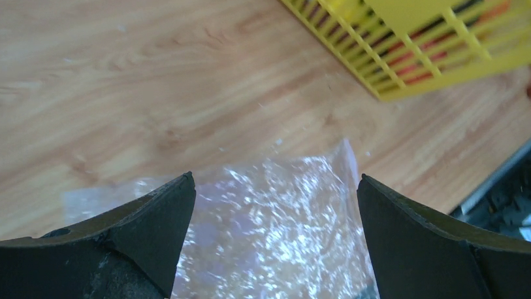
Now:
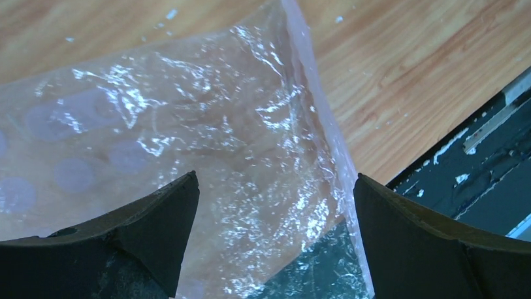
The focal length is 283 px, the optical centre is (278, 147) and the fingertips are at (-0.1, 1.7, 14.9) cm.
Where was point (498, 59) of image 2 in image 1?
[454, 185]
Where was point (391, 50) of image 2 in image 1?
[396, 173]
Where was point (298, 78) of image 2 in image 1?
[347, 184]
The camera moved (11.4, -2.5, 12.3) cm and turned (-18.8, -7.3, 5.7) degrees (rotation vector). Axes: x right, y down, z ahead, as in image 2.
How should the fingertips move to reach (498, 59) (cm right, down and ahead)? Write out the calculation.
In image 1: (454, 185)
Lens distortion: small
Corrected for the turn = (454, 185) rotated by (18.8, 7.3, -5.7) degrees = (512, 68)
Shift in x = 512 - 498 = 14 px
Pixels from centre = 512 - 278 = 234 px
Depth = (focal length * move right - pixels from centre * move ahead) / shift = (283 * 11.4 - 234 * 12.3) / 14 = (3226.2 - 2878.2) / 14 = 348 / 14 = 24.9 cm
Right of the camera ~ 19.6 cm
Down from the camera ~ -7.9 cm
From the fingertips = (right, down, depth) - fingertips = (19.6, -7.9, 24.9) - (-0.1, 1.7, 14.9) = (19.7, -9.6, 10.0) cm
Between the fingers? no
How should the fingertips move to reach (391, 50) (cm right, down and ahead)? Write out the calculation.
In image 1: (396, 173)
Lens distortion: small
Corrected for the turn = (396, 173) rotated by (18.8, 7.3, -5.7) degrees = (443, 62)
Shift in x = 443 - 391 = 52 px
Pixels from centre = 443 - 278 = 165 px
Depth = (focal length * move right - pixels from centre * move ahead) / shift = (283 * 11.4 - 165 * 12.3) / 52 = (3226.2 - 2029.5) / 52 = 1196.7 / 52 = 23.0 cm
Right of the camera = (x - centre x) * depth / focal length = (391 - 278) * 23.0 / 283 = 9.2 cm
Down from the camera = (y - centre y) * depth / focal length = (50 - 147) * 23.0 / 283 = -7.9 cm
From the fingertips = (right, down, depth) - fingertips = (9.2, -7.9, 23.0) - (-0.1, 1.7, 14.9) = (9.3, -9.6, 8.1) cm
Between the fingers? no
